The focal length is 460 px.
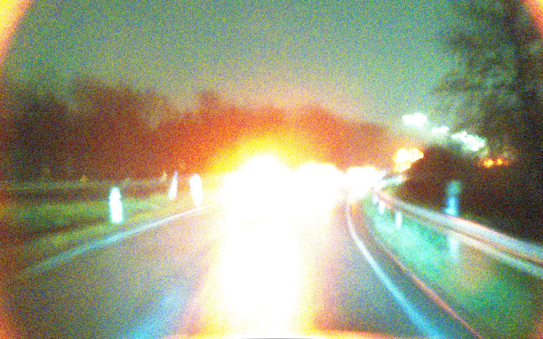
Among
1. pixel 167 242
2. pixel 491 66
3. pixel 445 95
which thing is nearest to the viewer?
pixel 167 242

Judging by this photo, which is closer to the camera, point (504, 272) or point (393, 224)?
point (504, 272)

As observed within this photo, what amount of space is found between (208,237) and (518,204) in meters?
6.21

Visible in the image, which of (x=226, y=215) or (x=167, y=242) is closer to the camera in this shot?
(x=167, y=242)

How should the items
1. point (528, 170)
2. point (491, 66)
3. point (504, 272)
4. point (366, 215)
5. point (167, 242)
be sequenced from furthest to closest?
point (491, 66), point (366, 215), point (167, 242), point (528, 170), point (504, 272)

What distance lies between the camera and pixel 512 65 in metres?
30.5

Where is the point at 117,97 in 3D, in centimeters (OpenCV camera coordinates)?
(-2097, -875, 6040)

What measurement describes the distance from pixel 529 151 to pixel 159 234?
7.99 metres

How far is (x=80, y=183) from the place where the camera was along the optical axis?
26.8 metres

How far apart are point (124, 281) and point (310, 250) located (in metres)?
3.48

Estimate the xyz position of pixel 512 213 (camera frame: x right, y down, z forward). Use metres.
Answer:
(4.35, 0.82, 8.38)

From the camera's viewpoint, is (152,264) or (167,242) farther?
(167,242)

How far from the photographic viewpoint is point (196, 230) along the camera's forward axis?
1097cm

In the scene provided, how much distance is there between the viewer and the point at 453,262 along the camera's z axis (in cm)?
679

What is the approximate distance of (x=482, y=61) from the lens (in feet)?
106

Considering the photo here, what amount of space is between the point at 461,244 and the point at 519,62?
27.5 m

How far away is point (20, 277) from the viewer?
6278 mm

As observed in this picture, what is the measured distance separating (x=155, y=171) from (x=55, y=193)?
30722mm

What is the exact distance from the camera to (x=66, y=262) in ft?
24.4

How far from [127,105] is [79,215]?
48.8m

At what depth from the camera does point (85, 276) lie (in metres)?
6.26

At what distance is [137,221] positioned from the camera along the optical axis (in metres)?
12.4

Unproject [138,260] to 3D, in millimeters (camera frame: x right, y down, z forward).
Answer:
(-2216, 1447, 7360)
